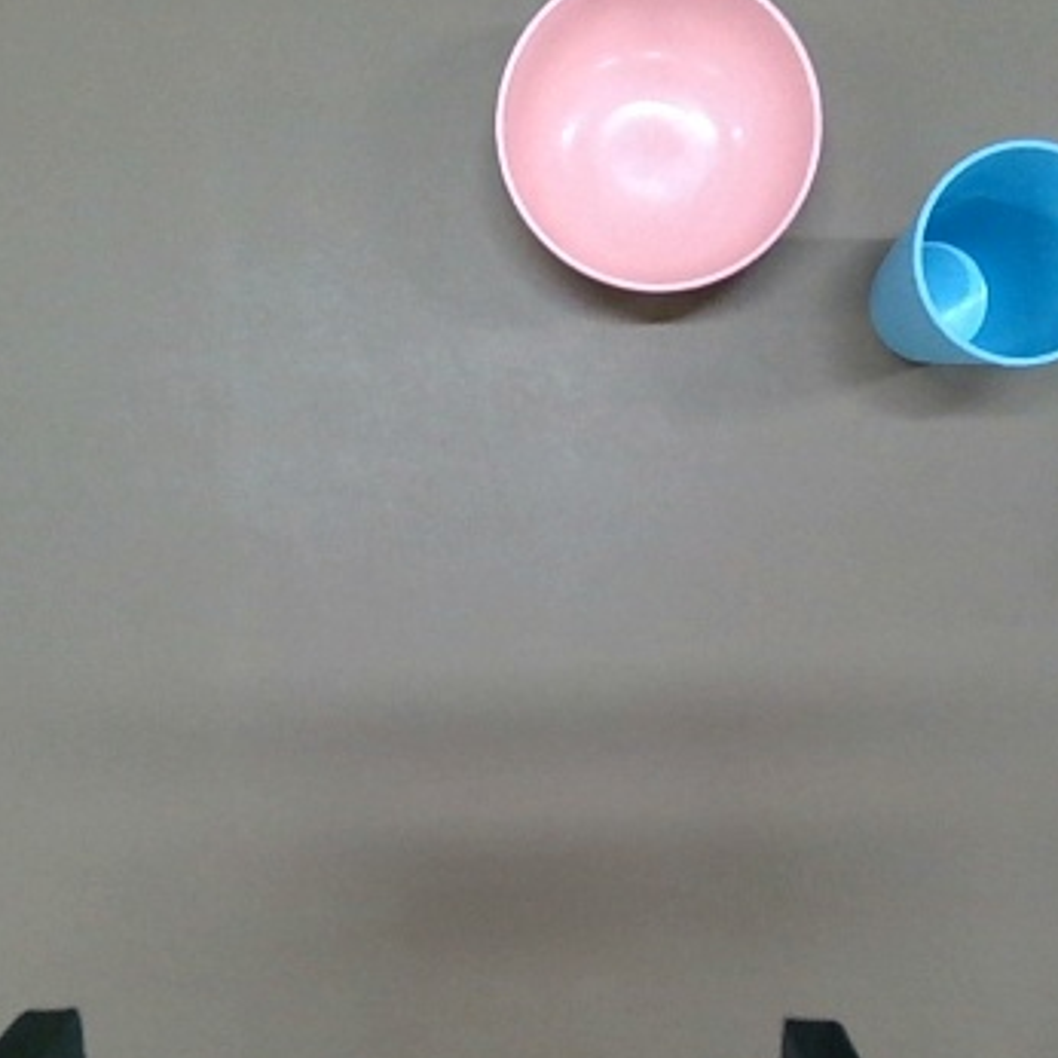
How wide must the gripper open to fit around the pink bowl at [658, 90] (millimeters)? -> Probably around 131 mm.
Give me the depth of the blue cup at [1007, 273]. (Unit: millimeters) -> It's about 516 mm away.
Checking: how far is the pink bowl at [658, 90] from my camera right now (millimeters)? -> It's about 520 mm away.
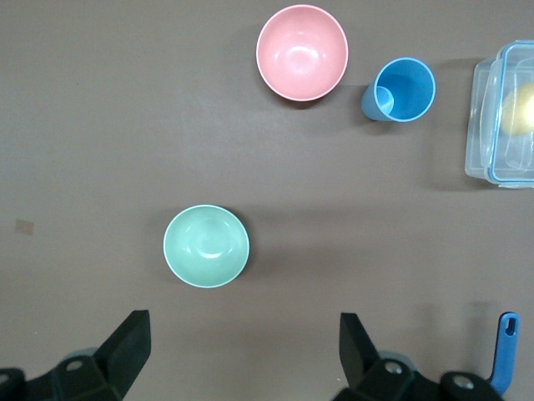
How wide must the gripper open to fit around the green bowl at [206, 246] (millimeters)? -> Probably around 136 mm.
Give me the depth of the blue cup at [401, 93]. (Unit: millimeters) -> It's about 498 mm away.
Checking: how far is the green bowl at [206, 246] from my camera right now (millimeters)? -> It's about 555 mm away.
